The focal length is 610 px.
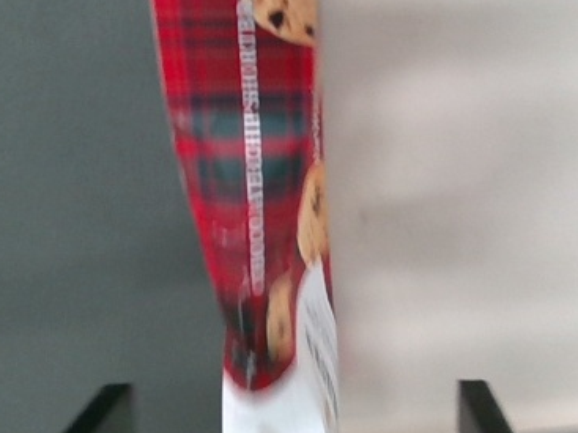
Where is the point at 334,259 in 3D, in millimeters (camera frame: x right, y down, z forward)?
(21, 19, 278)

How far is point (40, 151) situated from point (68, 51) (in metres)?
0.044

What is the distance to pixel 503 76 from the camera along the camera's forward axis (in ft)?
0.781

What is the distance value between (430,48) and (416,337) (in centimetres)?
13.9

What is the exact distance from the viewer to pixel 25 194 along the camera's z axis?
263 mm

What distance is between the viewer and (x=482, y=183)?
0.259 metres

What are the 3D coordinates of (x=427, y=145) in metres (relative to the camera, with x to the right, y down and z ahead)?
(0.058, -0.030, 0.252)

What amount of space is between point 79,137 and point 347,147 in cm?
10.8

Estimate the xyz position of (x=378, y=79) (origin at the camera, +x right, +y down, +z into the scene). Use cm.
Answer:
(3.6, -5.5, 24.0)

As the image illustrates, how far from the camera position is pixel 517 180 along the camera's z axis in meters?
0.258

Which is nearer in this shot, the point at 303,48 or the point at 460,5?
the point at 303,48

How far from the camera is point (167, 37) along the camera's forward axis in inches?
5.18

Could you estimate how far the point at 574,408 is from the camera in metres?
0.315

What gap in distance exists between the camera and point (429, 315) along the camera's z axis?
290 mm

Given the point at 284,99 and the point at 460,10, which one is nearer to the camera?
the point at 284,99

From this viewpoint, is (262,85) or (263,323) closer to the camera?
(262,85)

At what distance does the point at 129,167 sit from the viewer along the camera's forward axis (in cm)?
25.7

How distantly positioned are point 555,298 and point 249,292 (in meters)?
0.192

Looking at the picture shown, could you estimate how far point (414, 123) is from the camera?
248mm

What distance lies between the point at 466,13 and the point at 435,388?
185 mm

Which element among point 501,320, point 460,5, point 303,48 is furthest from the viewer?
point 501,320

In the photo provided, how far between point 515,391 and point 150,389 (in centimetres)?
18.4

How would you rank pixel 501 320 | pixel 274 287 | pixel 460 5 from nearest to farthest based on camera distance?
pixel 274 287 → pixel 460 5 → pixel 501 320
